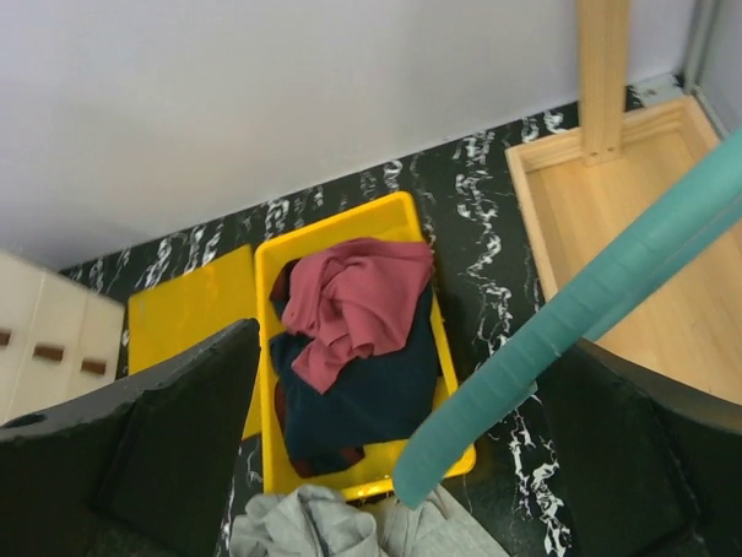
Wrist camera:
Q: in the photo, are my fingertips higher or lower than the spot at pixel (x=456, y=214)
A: The fingertips are lower in the photo.
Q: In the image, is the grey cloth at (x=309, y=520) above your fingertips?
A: No.
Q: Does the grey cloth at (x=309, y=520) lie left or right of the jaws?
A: Left!
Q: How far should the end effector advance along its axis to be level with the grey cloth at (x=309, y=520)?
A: It's 3.4cm.
